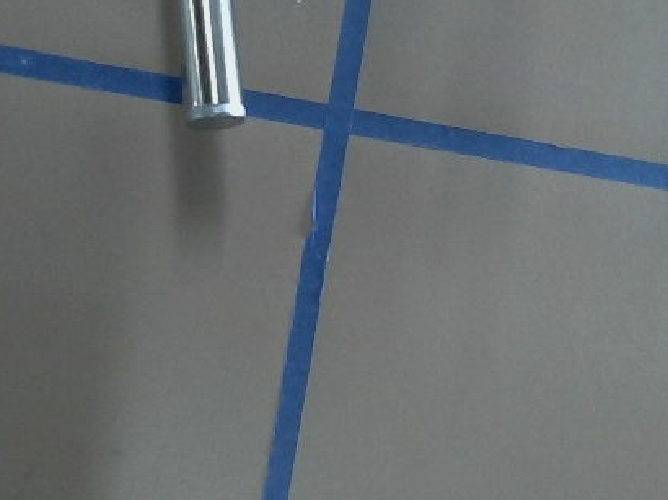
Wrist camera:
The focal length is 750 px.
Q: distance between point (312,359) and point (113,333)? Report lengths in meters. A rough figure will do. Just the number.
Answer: 0.08
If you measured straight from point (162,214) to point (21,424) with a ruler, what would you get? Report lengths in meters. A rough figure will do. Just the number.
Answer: 0.09
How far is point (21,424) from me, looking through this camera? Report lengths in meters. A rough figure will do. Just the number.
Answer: 0.27
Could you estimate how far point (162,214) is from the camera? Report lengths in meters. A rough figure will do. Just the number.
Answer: 0.28
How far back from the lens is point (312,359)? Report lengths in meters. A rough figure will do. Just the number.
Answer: 0.29
